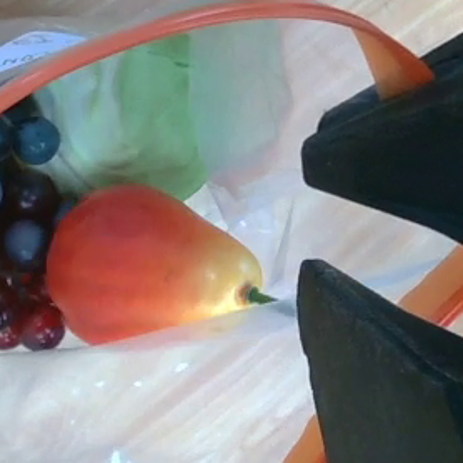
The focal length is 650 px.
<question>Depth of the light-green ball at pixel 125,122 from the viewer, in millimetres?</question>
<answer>roughly 255 mm</answer>
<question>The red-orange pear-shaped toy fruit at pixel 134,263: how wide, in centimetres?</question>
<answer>roughly 7.1 cm</answer>
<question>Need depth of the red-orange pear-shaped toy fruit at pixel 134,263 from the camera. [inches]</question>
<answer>roughly 8.8 in</answer>
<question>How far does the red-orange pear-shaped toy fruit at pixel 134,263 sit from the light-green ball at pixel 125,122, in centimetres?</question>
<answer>roughly 6.1 cm</answer>
